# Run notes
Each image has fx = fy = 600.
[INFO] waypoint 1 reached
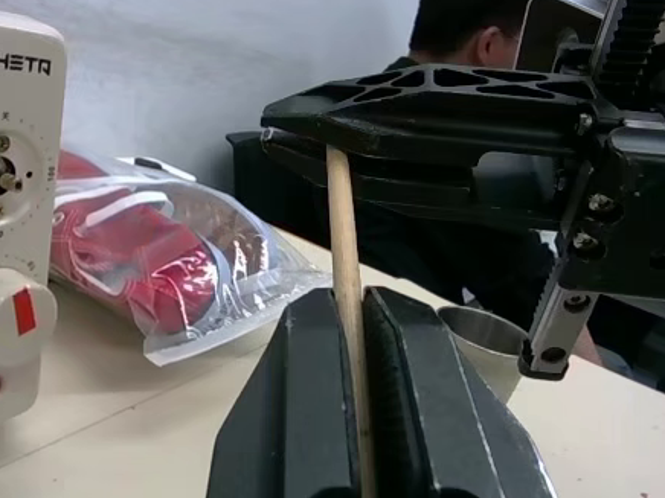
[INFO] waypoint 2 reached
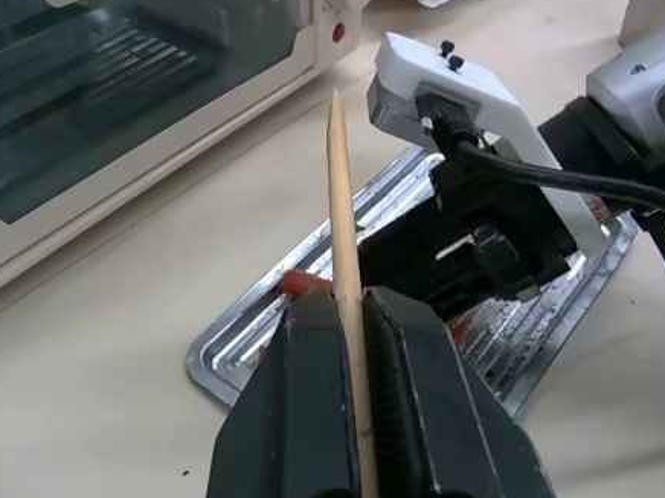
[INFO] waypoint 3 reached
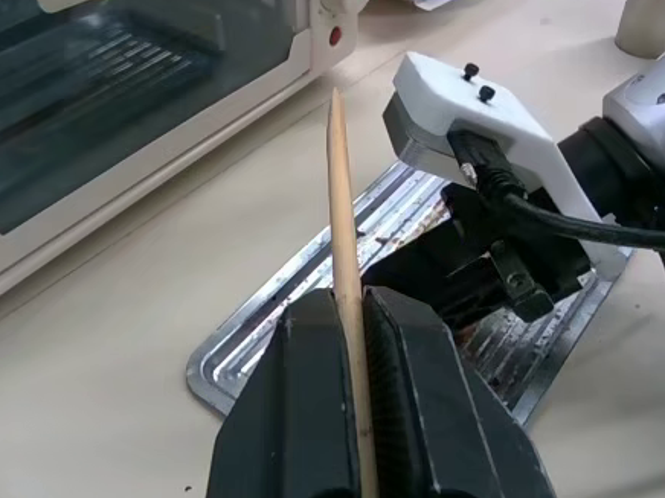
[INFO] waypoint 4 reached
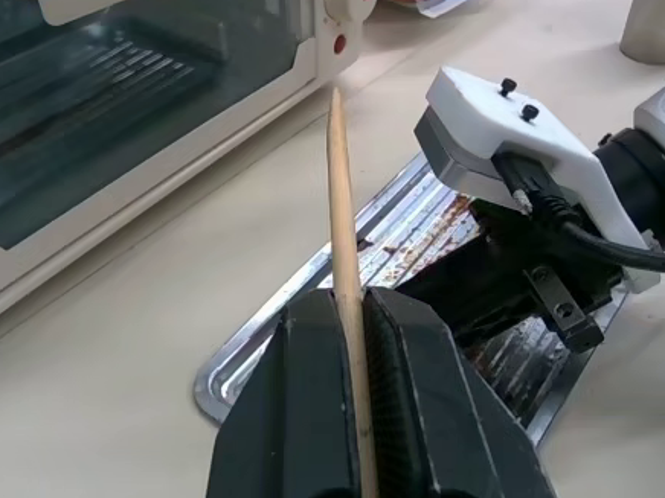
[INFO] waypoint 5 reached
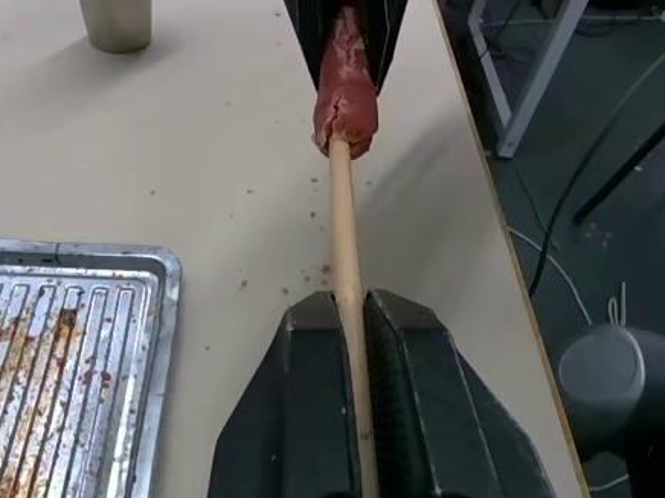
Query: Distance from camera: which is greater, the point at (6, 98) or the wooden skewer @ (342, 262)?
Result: the point at (6, 98)
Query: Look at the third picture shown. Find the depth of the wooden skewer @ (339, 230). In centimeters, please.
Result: ~11.8 centimeters
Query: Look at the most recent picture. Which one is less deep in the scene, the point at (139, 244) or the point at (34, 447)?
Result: the point at (34, 447)
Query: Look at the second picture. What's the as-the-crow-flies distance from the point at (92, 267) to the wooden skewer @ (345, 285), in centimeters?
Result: ~26.0 centimeters
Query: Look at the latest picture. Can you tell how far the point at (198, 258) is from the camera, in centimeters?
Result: ~29.4 centimeters
